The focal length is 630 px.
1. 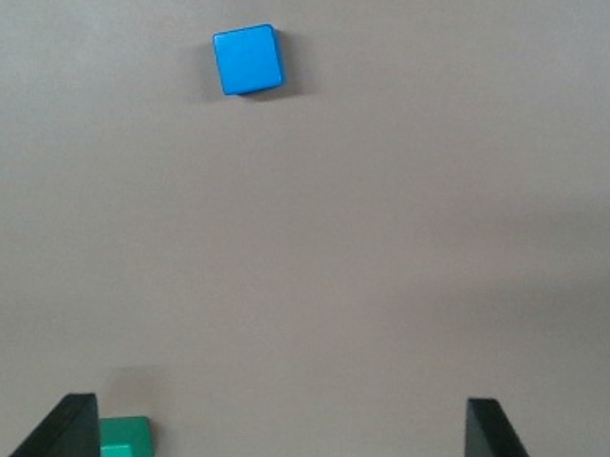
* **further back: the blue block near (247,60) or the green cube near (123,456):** The green cube
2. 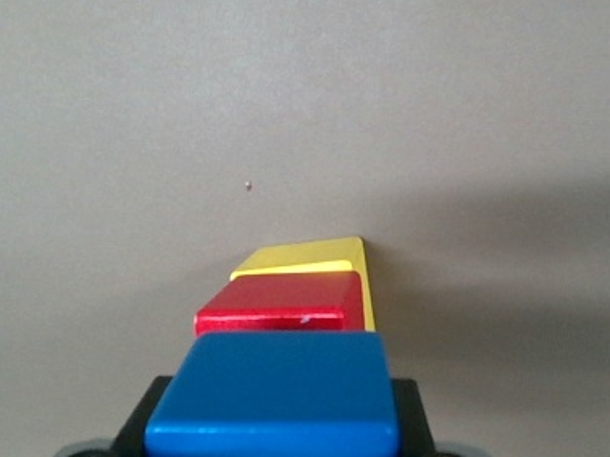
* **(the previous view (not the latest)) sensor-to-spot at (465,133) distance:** 54.8 centimeters
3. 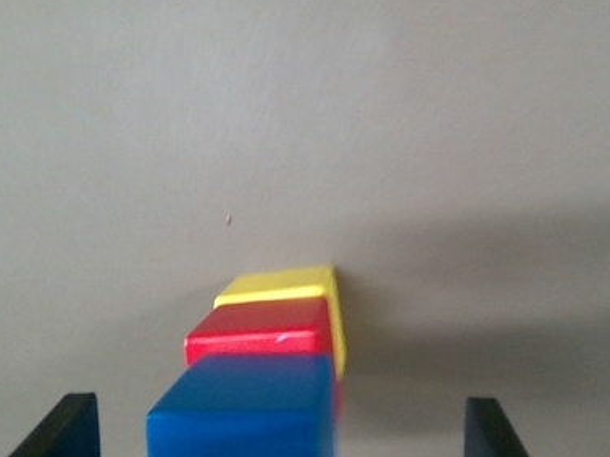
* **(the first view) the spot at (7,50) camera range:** 55.2 centimeters
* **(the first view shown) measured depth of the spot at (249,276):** 59.0 centimeters
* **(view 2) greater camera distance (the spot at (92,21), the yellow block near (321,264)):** The spot at (92,21)
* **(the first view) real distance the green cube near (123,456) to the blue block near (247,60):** 37.4 centimeters
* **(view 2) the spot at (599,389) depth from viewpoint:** 27.7 centimeters
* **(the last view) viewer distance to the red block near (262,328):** 22.5 centimeters
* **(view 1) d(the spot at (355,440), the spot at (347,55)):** 36.8 centimeters
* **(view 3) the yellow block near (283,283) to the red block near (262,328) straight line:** 6.5 centimeters
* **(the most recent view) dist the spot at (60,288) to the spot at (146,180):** 7.4 centimeters
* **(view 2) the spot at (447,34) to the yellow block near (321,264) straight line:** 11.3 centimeters
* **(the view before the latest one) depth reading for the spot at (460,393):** 28.8 centimeters
